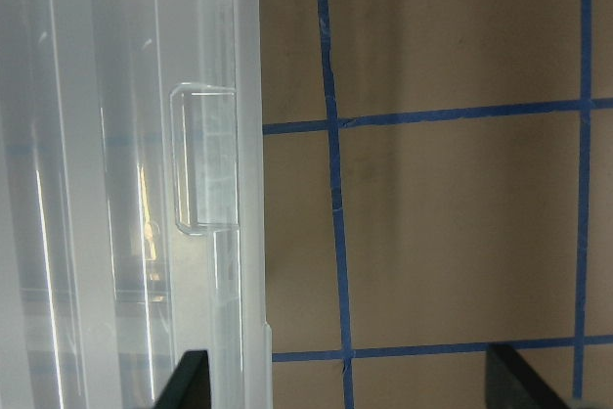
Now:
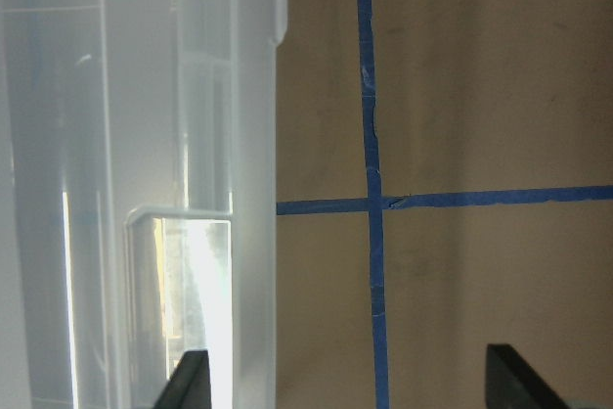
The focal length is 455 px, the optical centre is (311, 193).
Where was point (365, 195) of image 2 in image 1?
[325, 117]
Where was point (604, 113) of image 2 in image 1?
[498, 50]
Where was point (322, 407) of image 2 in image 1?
[297, 283]
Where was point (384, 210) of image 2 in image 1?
[339, 129]
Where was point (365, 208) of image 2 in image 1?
[325, 128]
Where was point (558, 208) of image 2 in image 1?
[467, 123]
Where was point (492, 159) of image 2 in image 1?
[418, 87]
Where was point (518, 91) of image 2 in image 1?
[435, 35]
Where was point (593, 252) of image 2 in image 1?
[493, 156]
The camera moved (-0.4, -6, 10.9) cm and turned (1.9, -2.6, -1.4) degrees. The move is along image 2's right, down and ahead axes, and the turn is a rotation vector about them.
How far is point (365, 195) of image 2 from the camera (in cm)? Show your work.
Same point in image 1: (325, 117)
Lens distortion: small
With the camera's turn undone = (325, 117) rotated by (-1.9, 2.6, 1.4) degrees = (347, 133)
Disparity in y = 133 - 195 = -62 px
Pixels from centre = 133 - 193 = -60 px
Depth = (focal length · move down - pixels from centre · move ahead) / disparity = (455 · (-6) - (-60) · 10.9) / (-62) = (-2730 - (-654)) / (-62) = -2076 / (-62) = 33.5 cm
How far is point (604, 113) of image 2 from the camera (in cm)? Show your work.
Same point in image 1: (498, 50)
Lens distortion: small
With the camera's turn undone = (498, 50) rotated by (-1.9, 2.6, 1.4) degrees = (524, 69)
Disparity in x = 524 - 604 = -80 px
Pixels from centre = 524 - 311 = 213 px
Depth = (focal length · move right - pixels from centre · move ahead) / disparity = (455 · (-0.4) - 213 · 10.9) / (-80) = (-182 - 2321.7) / (-80) = -2503.7 / (-80) = 31.3 cm
